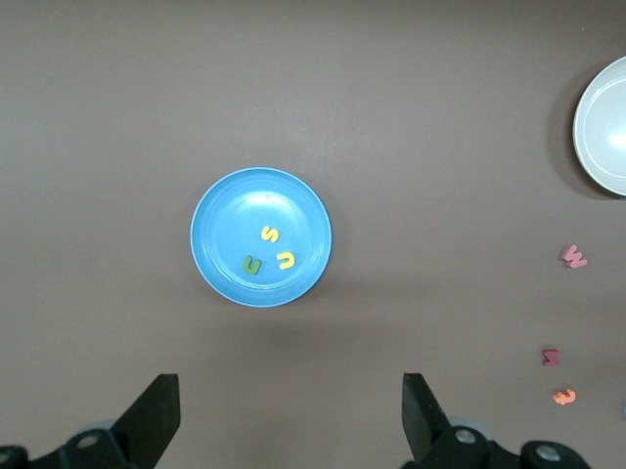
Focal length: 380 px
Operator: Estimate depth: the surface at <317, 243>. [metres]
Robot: 0.546
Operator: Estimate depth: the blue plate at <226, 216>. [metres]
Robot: 0.548
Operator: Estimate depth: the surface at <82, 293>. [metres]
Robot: 0.561
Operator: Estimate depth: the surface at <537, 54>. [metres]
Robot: 0.533
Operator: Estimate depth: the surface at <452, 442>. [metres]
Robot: 0.103
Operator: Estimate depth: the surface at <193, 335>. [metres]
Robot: 0.569
